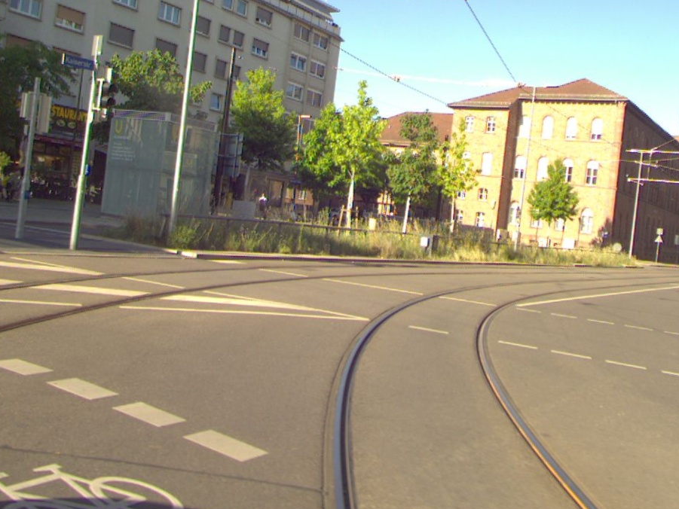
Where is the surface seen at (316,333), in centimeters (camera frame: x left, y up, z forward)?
(30, -95, 947)

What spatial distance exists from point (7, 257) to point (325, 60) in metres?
62.7

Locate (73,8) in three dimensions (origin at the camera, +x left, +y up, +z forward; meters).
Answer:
(17.95, 16.00, 49.37)

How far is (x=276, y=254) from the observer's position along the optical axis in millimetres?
20913

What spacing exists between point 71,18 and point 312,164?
1877 centimetres

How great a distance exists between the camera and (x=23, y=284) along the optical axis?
35.0 ft

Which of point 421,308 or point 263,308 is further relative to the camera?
point 421,308

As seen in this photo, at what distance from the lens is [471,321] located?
41.3 feet

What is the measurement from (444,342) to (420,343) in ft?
1.49

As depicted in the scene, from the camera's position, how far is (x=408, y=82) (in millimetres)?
20154

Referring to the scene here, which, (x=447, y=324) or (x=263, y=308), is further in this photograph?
(x=447, y=324)

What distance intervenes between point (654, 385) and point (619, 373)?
1.96 ft

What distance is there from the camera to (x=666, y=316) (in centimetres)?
1834

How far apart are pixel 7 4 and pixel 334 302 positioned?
4159 cm

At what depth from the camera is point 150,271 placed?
14.6 metres

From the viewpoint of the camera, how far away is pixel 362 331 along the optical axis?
10.2 meters

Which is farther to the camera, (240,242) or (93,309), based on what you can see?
(240,242)

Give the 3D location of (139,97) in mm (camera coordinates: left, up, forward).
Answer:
(10451, 7905, 38477)

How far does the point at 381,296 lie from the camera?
15001 mm

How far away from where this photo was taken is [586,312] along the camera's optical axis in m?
16.9

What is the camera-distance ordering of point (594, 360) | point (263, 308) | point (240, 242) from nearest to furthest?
point (594, 360), point (263, 308), point (240, 242)

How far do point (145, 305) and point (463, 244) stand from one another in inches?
936

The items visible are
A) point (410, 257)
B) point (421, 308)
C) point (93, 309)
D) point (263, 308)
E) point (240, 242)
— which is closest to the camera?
point (93, 309)
